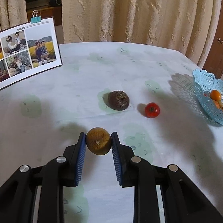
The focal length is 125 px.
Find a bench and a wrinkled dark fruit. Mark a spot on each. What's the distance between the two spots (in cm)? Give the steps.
Bench: at (79, 84), depth ≈ 26.7 cm
Wrinkled dark fruit: at (118, 100), depth ≈ 21.2 cm
Gap in the image plane ≈ 8.4 cm
Depth gap = 26.7 − 21.2 = 5.5 cm
Straight-line distance = √(gap in the image plane² + depth gap²) = √(8.4² + 5.5²) = 10.0 cm
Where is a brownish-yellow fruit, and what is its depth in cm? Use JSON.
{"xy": [98, 141], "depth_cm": 10.9}
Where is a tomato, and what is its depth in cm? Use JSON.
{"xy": [152, 109], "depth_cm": 20.3}
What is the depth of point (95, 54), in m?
0.380
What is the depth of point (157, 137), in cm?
18.2
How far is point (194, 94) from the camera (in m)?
0.276
